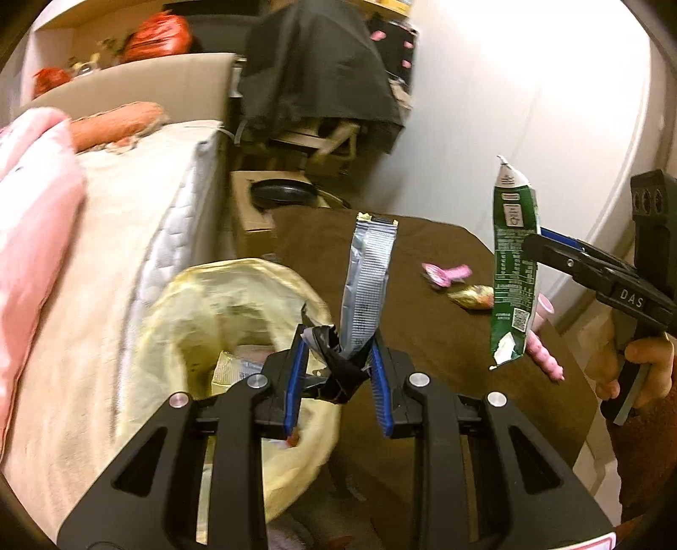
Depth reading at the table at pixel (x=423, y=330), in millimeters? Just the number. 319
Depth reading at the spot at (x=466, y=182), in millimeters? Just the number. 903
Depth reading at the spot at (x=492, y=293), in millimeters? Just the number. 386
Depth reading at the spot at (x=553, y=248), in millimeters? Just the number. 129
